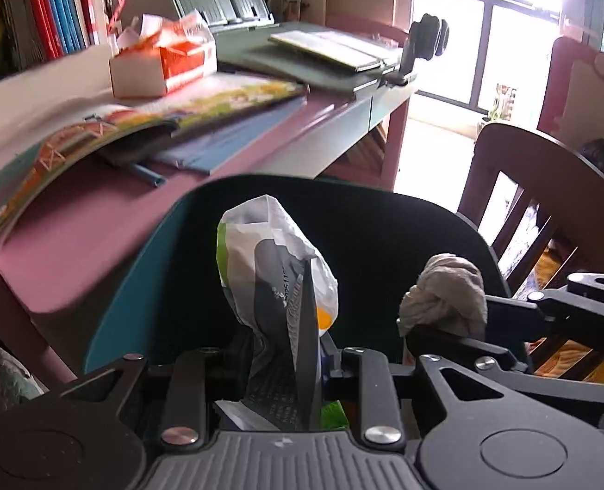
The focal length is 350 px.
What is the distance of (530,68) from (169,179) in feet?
8.963

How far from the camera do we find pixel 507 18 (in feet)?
5.751

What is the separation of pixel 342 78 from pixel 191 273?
1.201ft

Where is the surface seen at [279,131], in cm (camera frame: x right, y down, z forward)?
(-2.2, -11.7, 34.1)

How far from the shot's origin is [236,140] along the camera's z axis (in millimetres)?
302

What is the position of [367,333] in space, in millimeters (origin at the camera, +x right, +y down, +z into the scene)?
(62, 82, 314)

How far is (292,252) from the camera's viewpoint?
120mm

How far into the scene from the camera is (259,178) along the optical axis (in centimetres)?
25.9

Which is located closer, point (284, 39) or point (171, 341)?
point (171, 341)

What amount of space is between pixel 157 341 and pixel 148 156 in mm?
153

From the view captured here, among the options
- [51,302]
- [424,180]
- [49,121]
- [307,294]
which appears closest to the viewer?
[307,294]

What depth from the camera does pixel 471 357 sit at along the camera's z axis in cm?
12.3

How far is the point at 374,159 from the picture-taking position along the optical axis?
1.235 meters

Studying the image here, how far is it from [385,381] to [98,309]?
0.185 metres

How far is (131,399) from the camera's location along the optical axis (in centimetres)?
7.0

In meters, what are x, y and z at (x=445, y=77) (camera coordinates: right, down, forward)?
(1.120, -1.284, 2.277)

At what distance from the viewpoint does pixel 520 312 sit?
0.137 meters

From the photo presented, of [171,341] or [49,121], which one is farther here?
[49,121]

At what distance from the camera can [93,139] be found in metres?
0.223

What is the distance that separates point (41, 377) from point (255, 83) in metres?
0.414

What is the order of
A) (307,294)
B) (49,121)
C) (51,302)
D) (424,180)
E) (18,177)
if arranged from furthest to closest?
(424,180) > (49,121) > (18,177) > (51,302) > (307,294)

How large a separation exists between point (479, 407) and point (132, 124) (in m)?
0.281
